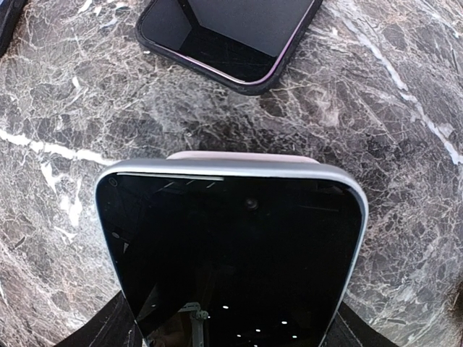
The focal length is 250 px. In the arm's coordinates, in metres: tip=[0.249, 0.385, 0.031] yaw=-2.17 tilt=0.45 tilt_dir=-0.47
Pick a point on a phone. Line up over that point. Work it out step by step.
Phone: at (240, 43)
Where the gripper would land: (225, 299)
Error right in the picture ≈ 0.007 m
Error up in the picture ≈ 0.109 m
Picture right, in the arm's axes = (cos(yaw), sin(yaw)) = (cos(-2.17), sin(-2.17)) = (-0.564, -0.826)
Picture up, in the arm's axes = (-sin(yaw), cos(yaw)) = (0.826, -0.564)
Move = error right · picture right + error up · picture up = 0.007 · (-0.564, -0.826) + 0.109 · (0.826, -0.564) = (0.086, -0.067) m
New position = tip + move = (0.249, 0.385) + (0.086, -0.067) = (0.335, 0.318) m
Length of the move = √(0.086² + (-0.067)²) = 0.109 m
Lined up before moving (within 0.02 m)? 0.109 ≥ 0.02, so no
